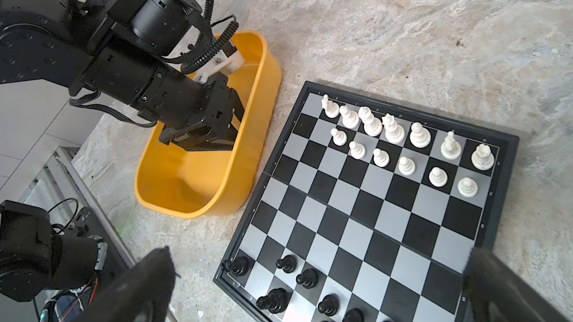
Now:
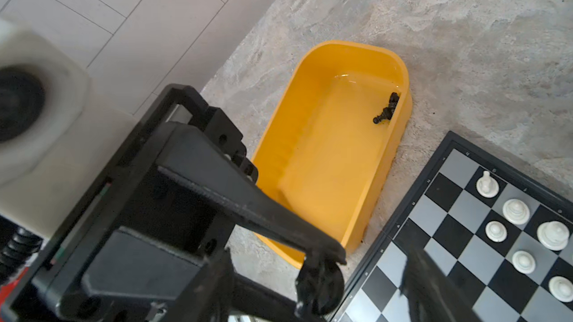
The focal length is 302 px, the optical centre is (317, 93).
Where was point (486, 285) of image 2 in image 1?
[337, 178]
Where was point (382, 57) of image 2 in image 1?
[250, 40]
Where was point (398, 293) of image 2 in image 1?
[278, 213]
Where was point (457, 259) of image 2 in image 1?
[317, 169]
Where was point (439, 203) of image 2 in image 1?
[303, 134]
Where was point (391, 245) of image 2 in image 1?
[271, 179]
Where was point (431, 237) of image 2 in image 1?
[299, 161]
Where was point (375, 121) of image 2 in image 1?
hidden
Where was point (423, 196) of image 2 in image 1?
[291, 134]
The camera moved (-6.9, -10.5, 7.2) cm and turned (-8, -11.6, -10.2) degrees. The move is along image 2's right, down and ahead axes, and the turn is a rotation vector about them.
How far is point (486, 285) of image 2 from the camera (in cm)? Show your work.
In image 1: (337, 178)
Lens distortion: small, but non-square pixels can throw off triangulation
Depth ≈ 26.1 cm
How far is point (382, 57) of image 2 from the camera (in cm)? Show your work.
In image 1: (250, 40)
Lens distortion: small
Corrected for the turn = (250, 40) rotated by (8, 11.6, 10.2) degrees = (325, -9)
Shift in y = -9 - 57 = -66 px
Pixels from centre = -9 - 93 = -102 px
Depth = (focal length × move down - pixels from centre × move ahead) / shift = (302 × (-10.5) - (-102) × 7.2) / (-66) = (-3171 - (-734.4)) / (-66) = -2436.6 / (-66) = 36.9 cm
